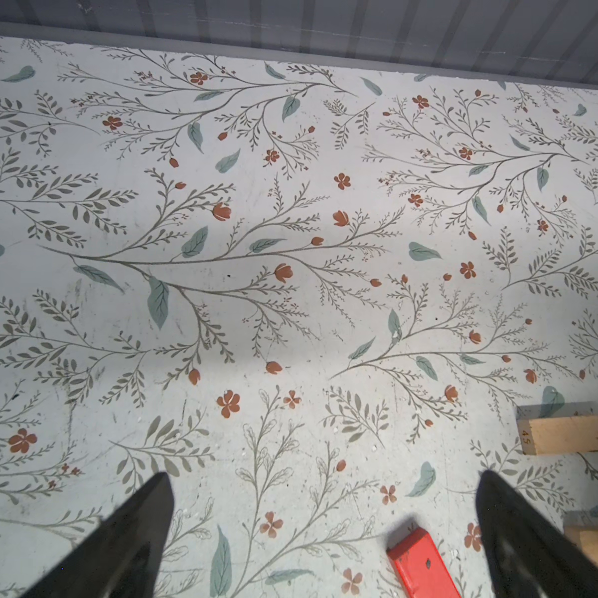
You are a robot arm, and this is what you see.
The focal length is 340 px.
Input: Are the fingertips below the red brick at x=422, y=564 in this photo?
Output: no
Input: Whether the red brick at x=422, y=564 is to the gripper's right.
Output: yes
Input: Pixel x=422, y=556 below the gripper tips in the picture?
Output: yes
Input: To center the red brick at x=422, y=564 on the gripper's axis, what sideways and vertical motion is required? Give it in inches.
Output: right: 2.6 in and down: 6.1 in
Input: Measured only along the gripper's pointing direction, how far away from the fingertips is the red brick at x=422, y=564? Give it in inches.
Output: 2.4 in
